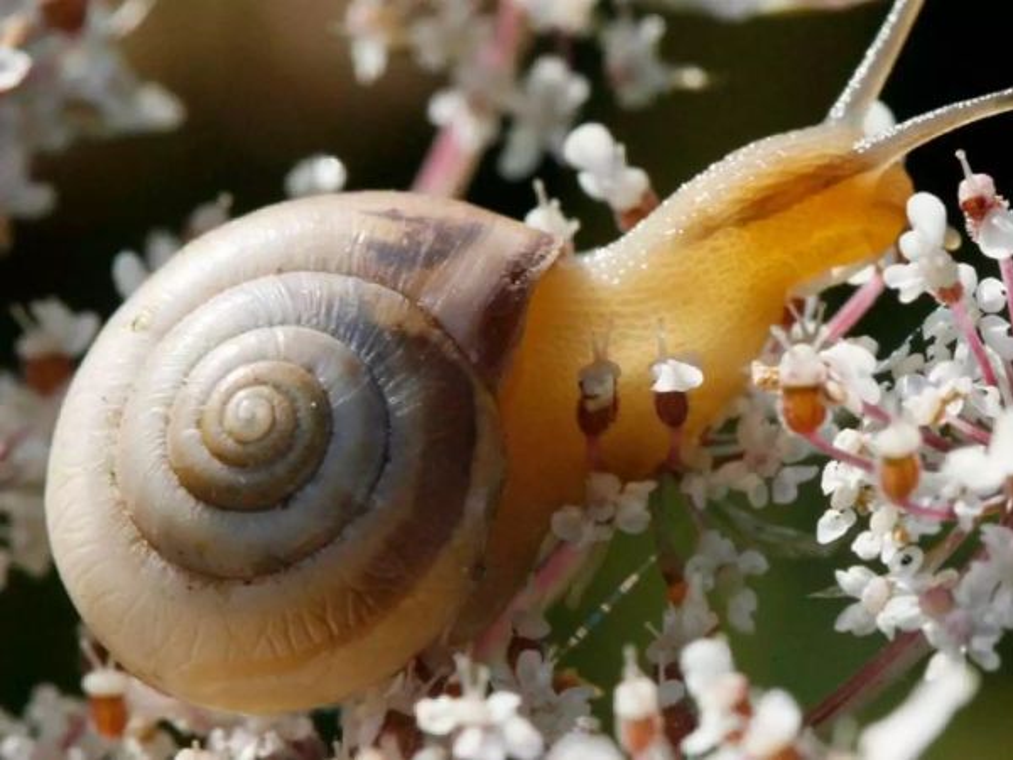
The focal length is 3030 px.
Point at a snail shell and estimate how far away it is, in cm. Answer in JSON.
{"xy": [291, 446], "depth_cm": 6.6}
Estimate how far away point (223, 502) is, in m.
0.066
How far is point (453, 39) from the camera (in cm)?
8.3
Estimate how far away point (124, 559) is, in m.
0.067
